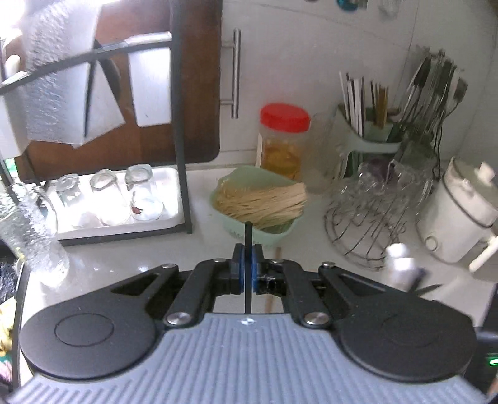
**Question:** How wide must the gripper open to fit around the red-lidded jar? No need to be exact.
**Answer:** 0.09 metres.

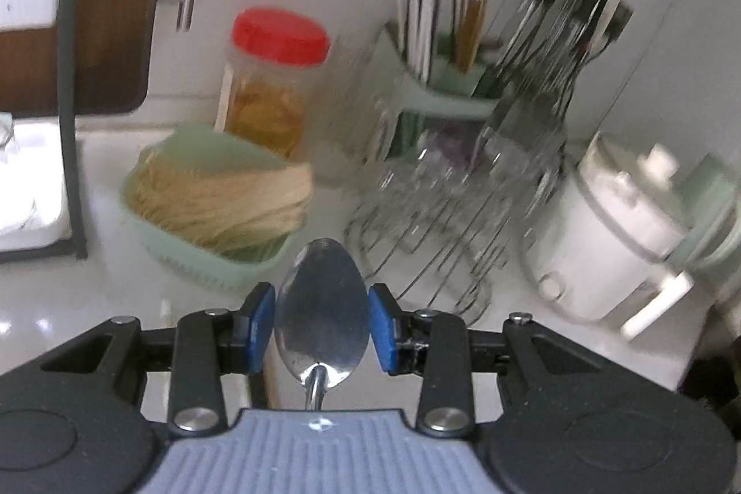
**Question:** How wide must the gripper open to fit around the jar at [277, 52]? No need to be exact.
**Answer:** 0.09 metres.

